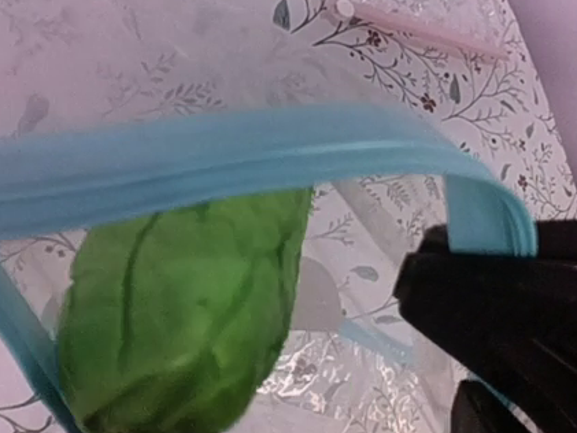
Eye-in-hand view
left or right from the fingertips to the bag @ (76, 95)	left
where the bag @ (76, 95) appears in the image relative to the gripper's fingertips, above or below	above
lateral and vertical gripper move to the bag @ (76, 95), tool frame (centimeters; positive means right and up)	(-13.4, 2.5)
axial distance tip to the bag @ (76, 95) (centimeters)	15.8
